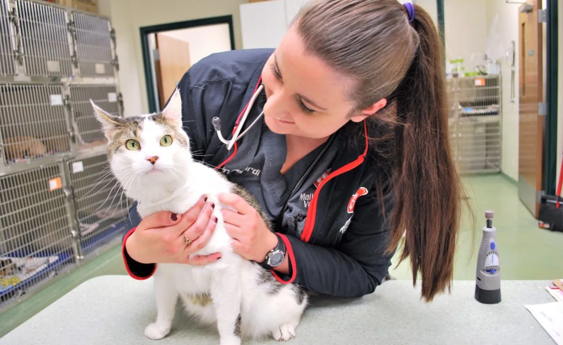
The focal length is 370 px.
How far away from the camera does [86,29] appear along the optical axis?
303 centimetres

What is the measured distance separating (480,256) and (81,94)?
3.00 m

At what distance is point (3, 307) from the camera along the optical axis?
2193 mm

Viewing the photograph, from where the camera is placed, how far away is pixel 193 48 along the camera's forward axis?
552 centimetres

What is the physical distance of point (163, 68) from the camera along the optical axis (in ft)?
14.7

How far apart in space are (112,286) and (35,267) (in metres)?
1.62

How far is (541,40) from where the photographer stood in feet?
10.1

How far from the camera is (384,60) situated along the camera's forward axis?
77cm

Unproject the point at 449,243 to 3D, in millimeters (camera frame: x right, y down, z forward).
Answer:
(434, 185, 970)

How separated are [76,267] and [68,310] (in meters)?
1.91

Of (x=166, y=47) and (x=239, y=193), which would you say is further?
(x=166, y=47)

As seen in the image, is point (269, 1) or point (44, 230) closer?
point (44, 230)

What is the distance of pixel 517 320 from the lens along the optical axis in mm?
936

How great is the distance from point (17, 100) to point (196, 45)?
138 inches

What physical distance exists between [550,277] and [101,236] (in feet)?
10.6

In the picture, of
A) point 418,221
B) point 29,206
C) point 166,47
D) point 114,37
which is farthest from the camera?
point 166,47

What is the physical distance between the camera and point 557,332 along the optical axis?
86 centimetres

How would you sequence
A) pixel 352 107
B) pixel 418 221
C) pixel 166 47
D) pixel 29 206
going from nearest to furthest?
1. pixel 352 107
2. pixel 418 221
3. pixel 29 206
4. pixel 166 47

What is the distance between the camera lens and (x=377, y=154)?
1.01m

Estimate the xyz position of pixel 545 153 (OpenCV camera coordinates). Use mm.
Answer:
(2236, -160, 3176)

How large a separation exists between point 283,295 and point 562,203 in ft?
9.40

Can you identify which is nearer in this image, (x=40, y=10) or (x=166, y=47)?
(x=40, y=10)

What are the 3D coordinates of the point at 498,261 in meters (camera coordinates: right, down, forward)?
(0.59, 0.24, 1.02)
